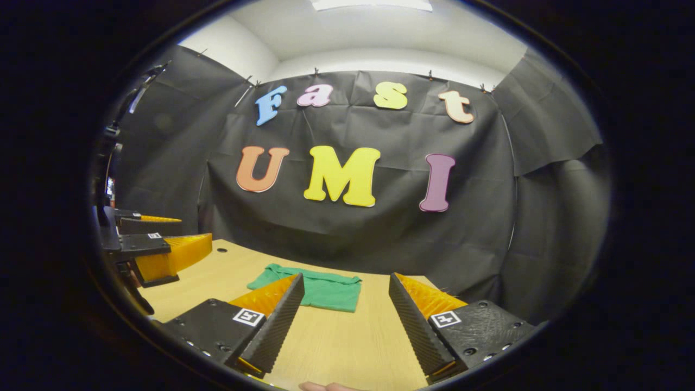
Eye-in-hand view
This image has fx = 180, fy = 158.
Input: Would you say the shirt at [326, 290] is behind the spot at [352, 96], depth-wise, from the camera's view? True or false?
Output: false
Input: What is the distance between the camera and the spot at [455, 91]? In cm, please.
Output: The depth is 71.3 centimeters.
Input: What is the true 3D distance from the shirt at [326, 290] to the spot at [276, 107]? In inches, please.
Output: The distance is about 46.1 inches.
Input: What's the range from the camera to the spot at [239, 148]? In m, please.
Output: About 0.872 meters from the camera.
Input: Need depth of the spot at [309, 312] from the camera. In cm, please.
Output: The camera is 38.1 centimeters from the spot at [309, 312].
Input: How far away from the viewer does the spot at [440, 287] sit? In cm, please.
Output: Somewhere near 65.7 centimeters.
